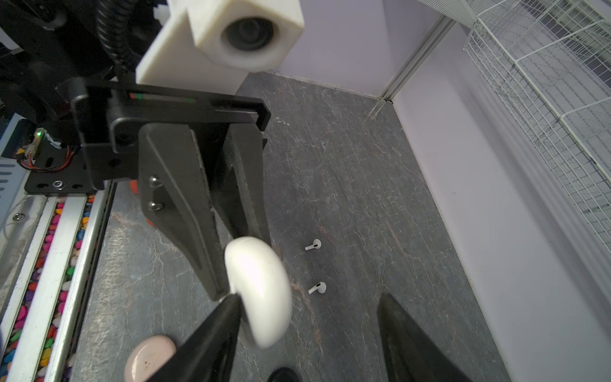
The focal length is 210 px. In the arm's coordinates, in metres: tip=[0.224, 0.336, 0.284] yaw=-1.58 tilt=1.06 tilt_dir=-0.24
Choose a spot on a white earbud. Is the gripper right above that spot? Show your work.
White earbud: pixel (321, 287)
Going straight down, the gripper lands at: (300, 306)
Gap right in the picture ≈ 0.133 m
Gap up in the picture ≈ 0.041 m
Picture right, in the arm's axes = (cos(yaw), sin(yaw)) = (cos(-1.58), sin(-1.58)) = (-0.009, -1.000)
Picture up, in the arm's axes = (-sin(yaw), cos(yaw)) = (1.000, -0.009)
Move = gap right × picture right + gap up × picture up = 0.133 × (-0.009, -1.000) + 0.041 × (1.000, -0.009) = (0.040, -0.133) m
Goal = tip + move = (0.224, 0.336) + (0.040, -0.133) = (0.264, 0.203) m
Distance to move = √(0.040² + (-0.133)²) = 0.139 m
Lined up (within 0.02 m)? 0.139 ≥ 0.02, so no
